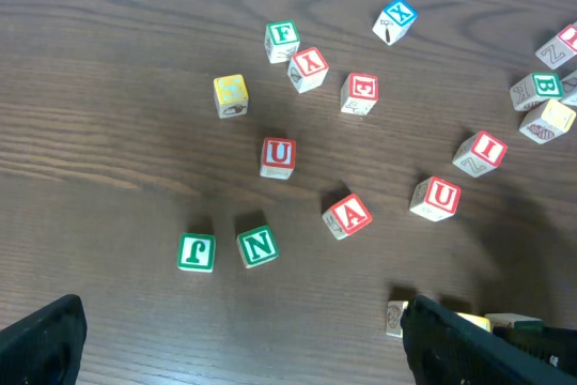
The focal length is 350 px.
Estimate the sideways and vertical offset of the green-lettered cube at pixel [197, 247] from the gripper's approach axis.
Go 1.5 inches to the left and 4.1 inches down.
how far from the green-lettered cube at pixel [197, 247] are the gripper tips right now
8.3 inches away.
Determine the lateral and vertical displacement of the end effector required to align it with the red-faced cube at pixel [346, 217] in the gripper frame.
The in-plane displacement from the gripper axis to the red-faced cube at pixel [346, 217] amounts to 3.8 inches to the right and 3.4 inches down.
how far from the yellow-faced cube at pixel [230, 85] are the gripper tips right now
11.5 inches away.
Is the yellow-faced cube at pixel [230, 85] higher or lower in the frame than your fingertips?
In the frame, the yellow-faced cube at pixel [230, 85] appears higher than the fingertips.
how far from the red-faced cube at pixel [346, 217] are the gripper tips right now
9.5 inches away.
